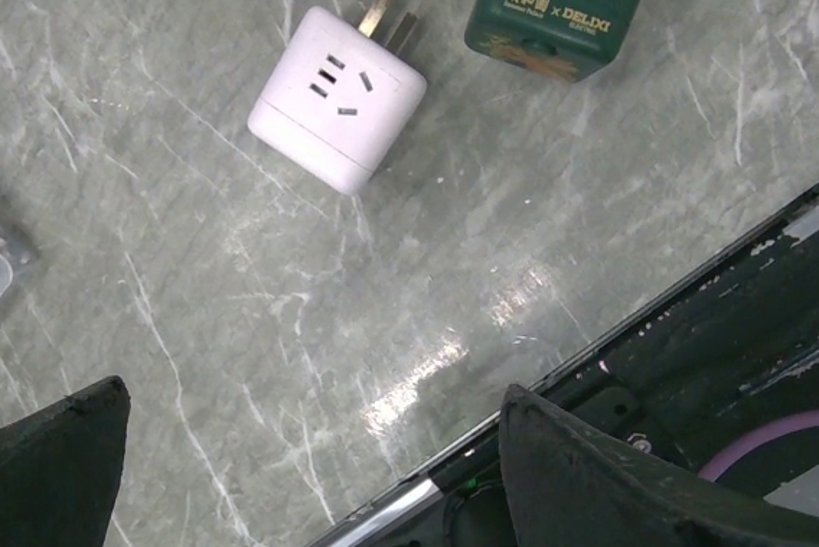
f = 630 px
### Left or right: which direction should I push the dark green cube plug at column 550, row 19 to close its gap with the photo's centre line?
left

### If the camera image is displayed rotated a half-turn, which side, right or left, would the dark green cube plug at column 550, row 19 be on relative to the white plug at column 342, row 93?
left

